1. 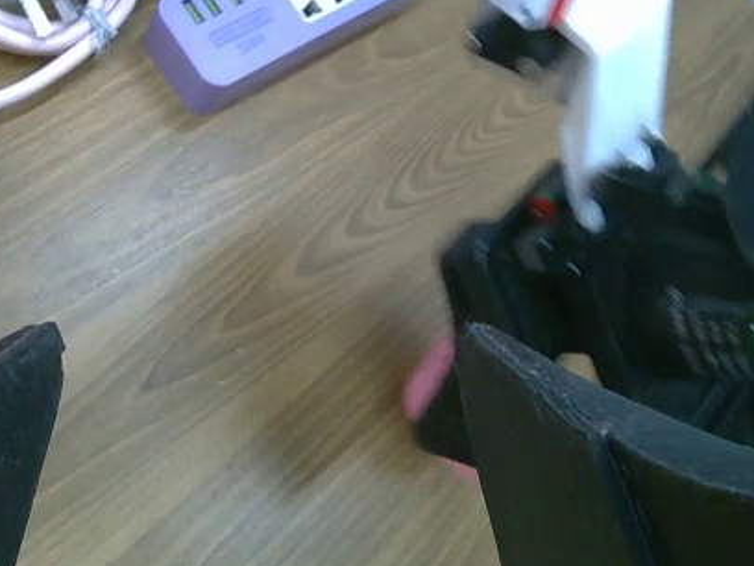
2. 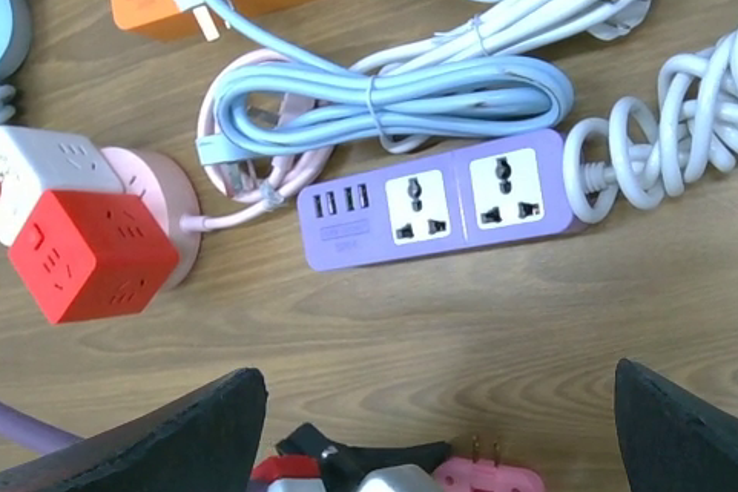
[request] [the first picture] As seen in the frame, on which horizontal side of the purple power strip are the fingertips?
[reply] right
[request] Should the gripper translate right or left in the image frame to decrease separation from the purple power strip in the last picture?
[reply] right
